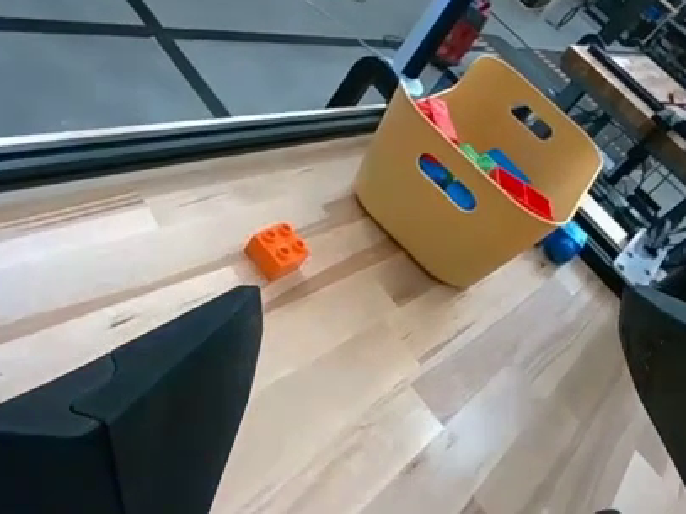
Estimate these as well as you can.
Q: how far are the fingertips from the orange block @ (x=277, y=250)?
295 mm.
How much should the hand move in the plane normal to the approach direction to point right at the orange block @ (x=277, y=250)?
Left by 96 mm, down by 98 mm.
